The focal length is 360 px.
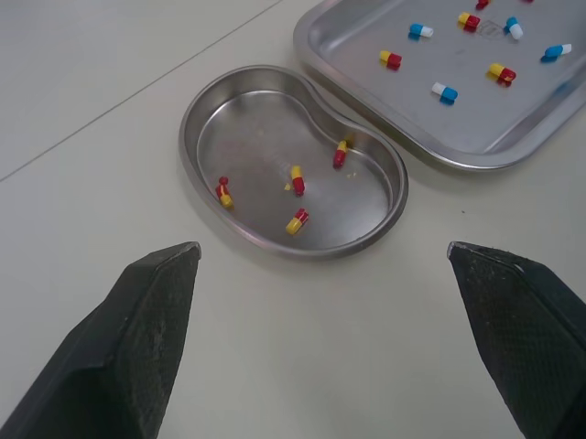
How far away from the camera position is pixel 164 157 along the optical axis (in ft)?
0.92

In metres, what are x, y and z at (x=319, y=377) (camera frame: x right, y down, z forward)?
(0.013, 0.088, 0.202)

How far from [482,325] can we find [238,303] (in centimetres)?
16.1

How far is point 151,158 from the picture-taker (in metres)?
0.28

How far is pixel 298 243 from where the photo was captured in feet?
0.78

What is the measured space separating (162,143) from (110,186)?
0.05 metres

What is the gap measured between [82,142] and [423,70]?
28.7 cm

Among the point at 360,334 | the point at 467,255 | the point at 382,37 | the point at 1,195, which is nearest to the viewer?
the point at 467,255

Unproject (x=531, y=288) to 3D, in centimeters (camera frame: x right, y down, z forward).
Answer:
(4.6, 1.3, 6.9)

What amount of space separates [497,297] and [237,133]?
23.7cm

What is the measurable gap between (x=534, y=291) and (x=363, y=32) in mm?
312

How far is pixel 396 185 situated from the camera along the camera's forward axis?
9.20 inches

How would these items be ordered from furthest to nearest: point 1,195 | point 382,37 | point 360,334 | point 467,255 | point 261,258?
point 382,37, point 1,195, point 261,258, point 360,334, point 467,255

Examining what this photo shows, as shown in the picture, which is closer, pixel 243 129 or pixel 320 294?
pixel 320 294

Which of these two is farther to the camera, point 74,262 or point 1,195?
point 1,195

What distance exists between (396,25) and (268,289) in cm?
26.3

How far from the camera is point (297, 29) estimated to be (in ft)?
0.97

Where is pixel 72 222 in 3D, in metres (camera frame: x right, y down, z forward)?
(-0.163, 0.001, 0.262)

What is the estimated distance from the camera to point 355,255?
9.15 inches

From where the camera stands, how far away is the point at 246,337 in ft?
0.70

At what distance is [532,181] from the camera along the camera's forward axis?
245 millimetres

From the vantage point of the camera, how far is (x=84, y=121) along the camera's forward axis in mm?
305

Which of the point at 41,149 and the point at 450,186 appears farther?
the point at 41,149
